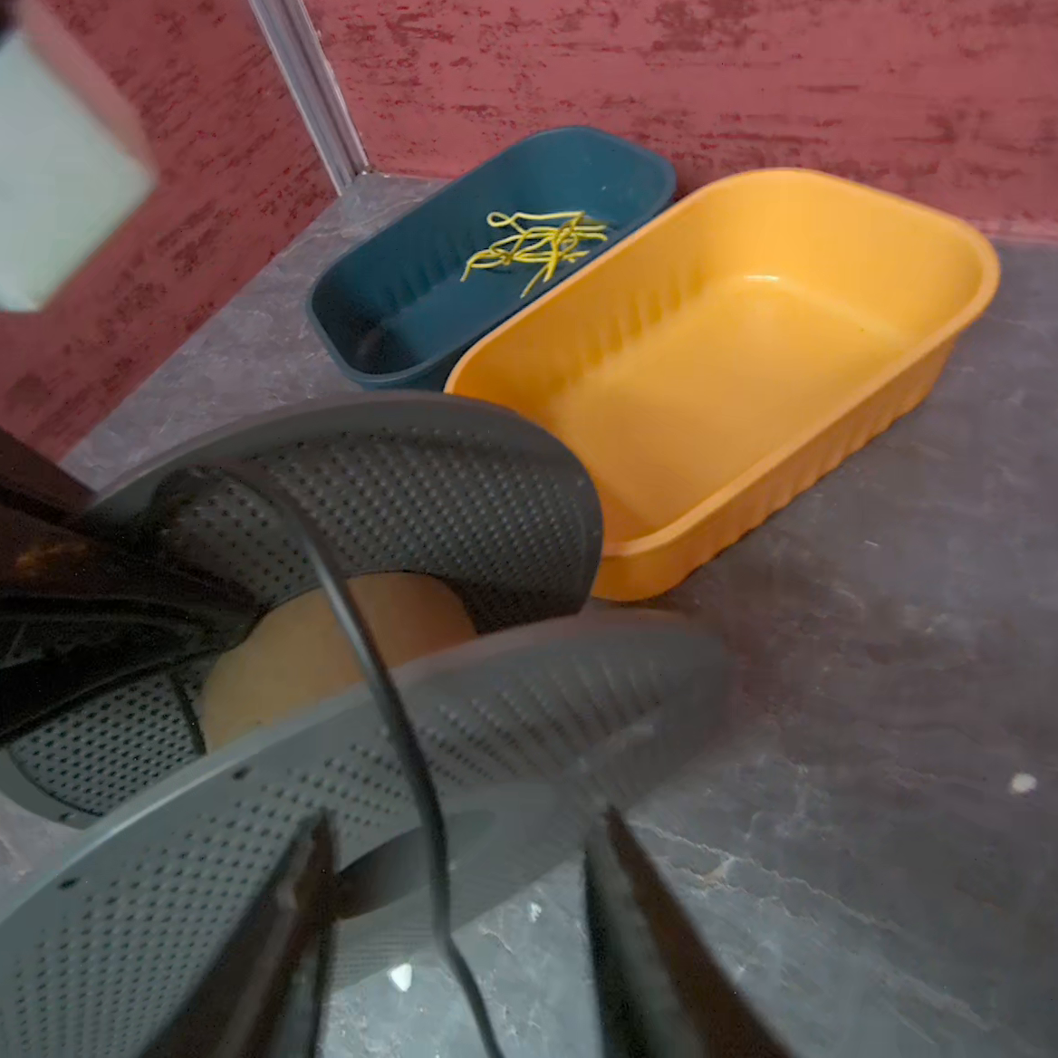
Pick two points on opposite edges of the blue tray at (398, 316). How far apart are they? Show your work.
Physical size ≈ 25.1 cm
Opposite edges: (339, 365), (619, 138)
Apparent size = √((619 − 339)² + (365 − 138)²) = 360 px
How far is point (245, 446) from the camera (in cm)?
13.4
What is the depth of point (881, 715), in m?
0.243
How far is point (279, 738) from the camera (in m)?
0.088
